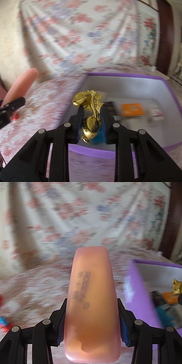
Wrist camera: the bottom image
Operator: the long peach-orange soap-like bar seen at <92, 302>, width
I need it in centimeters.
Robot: I'd estimate 4.5 centimeters.
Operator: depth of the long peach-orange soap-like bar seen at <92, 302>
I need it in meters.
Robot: The long peach-orange soap-like bar seen at <92, 302> sits about 0.093 meters away.
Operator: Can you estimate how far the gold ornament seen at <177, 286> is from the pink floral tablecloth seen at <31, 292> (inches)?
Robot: It comes to 16.2 inches.
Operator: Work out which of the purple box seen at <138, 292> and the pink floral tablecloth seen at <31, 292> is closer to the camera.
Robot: Pretty sure it's the purple box.
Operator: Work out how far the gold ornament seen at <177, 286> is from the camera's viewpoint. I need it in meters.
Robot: The depth is 0.139 meters.
